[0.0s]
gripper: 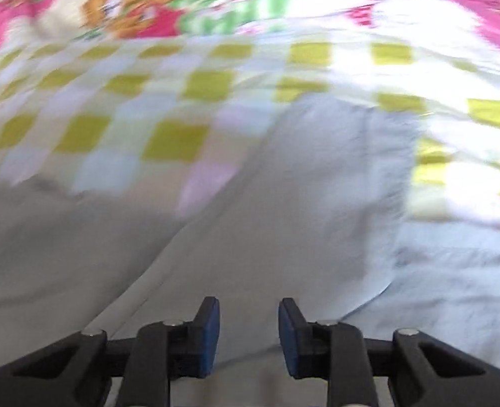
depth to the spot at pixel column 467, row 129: 33.9 cm
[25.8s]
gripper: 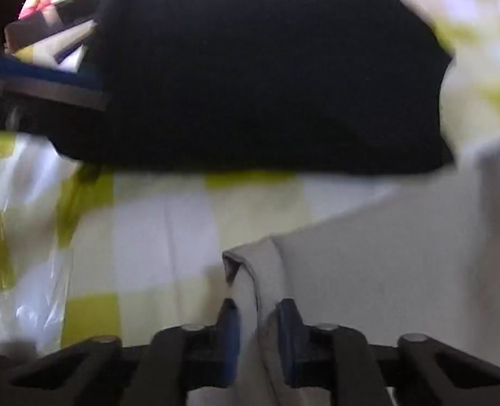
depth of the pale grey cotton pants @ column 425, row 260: 15.8 cm
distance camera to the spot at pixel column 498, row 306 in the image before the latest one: 20.2 cm
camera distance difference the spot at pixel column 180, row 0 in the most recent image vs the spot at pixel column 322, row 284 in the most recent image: 12.3 cm
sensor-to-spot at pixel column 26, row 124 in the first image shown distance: 39.0 cm
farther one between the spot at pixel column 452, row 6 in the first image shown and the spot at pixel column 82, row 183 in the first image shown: the spot at pixel column 452, row 6 in the first image shown
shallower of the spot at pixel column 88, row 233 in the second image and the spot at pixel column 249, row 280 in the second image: the spot at pixel column 249, row 280 in the second image
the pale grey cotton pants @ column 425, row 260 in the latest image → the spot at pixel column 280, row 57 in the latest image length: 15.2 cm
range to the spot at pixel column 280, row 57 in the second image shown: 24.2 cm
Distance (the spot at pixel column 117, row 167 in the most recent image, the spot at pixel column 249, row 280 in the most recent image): 14.1 cm
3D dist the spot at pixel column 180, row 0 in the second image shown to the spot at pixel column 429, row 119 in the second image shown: 19.8 cm
